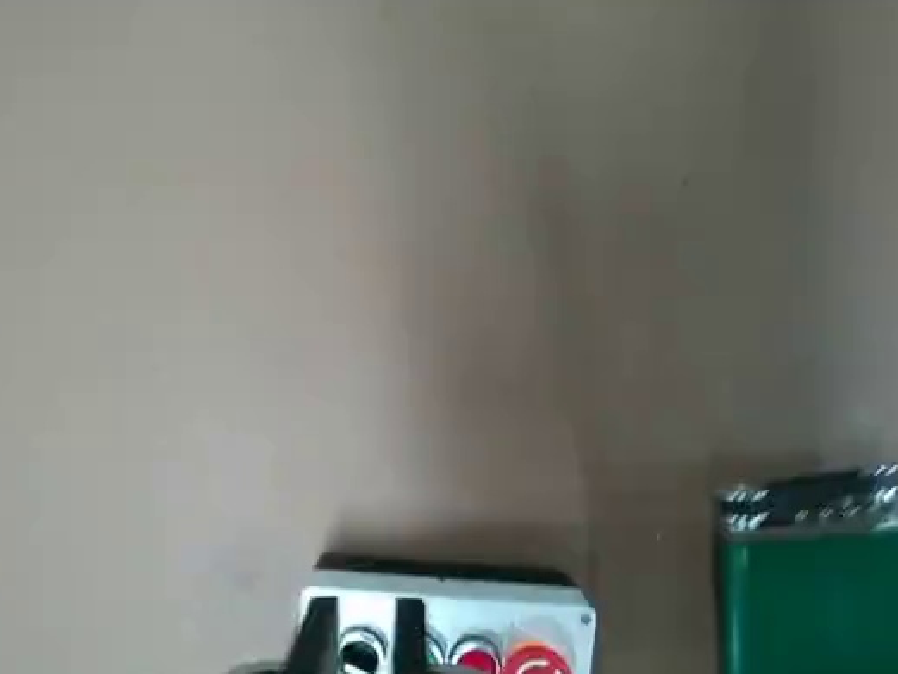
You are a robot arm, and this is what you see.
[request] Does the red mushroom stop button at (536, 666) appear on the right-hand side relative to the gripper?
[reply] Yes
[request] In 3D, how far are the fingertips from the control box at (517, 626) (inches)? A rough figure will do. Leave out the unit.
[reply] 10
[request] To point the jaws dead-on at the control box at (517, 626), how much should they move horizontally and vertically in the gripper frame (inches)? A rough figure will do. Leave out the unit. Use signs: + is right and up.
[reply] [3, -4]
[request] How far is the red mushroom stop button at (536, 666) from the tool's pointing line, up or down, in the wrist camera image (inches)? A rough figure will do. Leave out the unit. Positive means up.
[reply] -4
